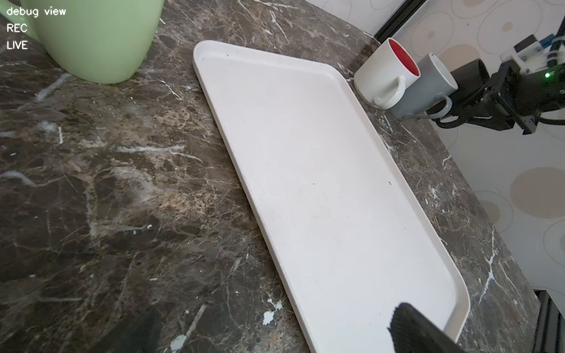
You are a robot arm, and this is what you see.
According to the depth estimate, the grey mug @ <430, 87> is 0.441 m from the camera.
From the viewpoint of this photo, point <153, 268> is 0.148 m away.
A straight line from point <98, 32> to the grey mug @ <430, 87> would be 0.485 m long.
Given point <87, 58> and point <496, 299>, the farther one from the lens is point <496, 299>.
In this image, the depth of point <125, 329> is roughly 0.075 m.
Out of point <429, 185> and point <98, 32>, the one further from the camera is point <429, 185>.
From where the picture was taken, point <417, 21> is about 0.700 m away.
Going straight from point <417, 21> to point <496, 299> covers 0.671 m.
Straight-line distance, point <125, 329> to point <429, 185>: 0.495 m.
